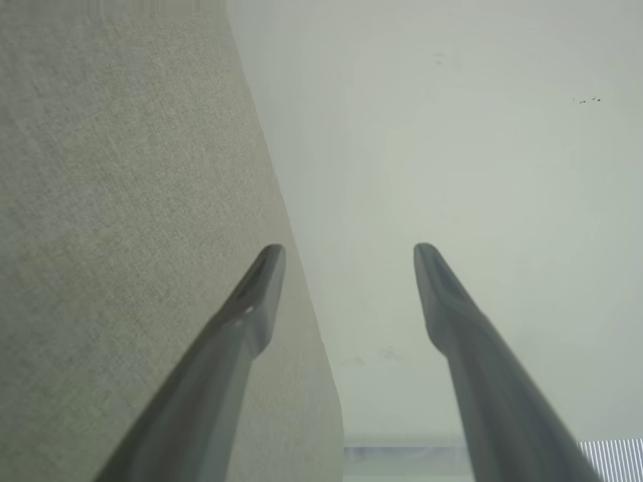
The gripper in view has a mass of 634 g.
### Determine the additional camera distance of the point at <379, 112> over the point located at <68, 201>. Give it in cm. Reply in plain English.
The point at <379, 112> sits deeper in the scene than the point located at <68, 201>, by 40.9 centimetres.

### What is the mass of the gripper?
634 g

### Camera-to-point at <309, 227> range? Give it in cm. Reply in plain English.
In camera coordinates, the point at <309, 227> has a depth of 71.6 centimetres.

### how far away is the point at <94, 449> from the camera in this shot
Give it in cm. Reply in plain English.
Along the camera's viewing axis, the point at <94, 449> is 15.8 centimetres out.

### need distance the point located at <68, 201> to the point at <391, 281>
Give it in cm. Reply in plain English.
The vector from the point located at <68, 201> to the point at <391, 281> has a length of 68.4 centimetres.

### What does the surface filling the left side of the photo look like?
Greyish-beige with a fine, speckled texture

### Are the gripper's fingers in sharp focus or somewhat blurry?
Somewhat blurry

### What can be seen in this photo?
Two grey gripper fingers, a speckled greyish-beige surface, a large plain pale surface with a few small dark marks, and a strip of thin dark and light stripes at the lower right.

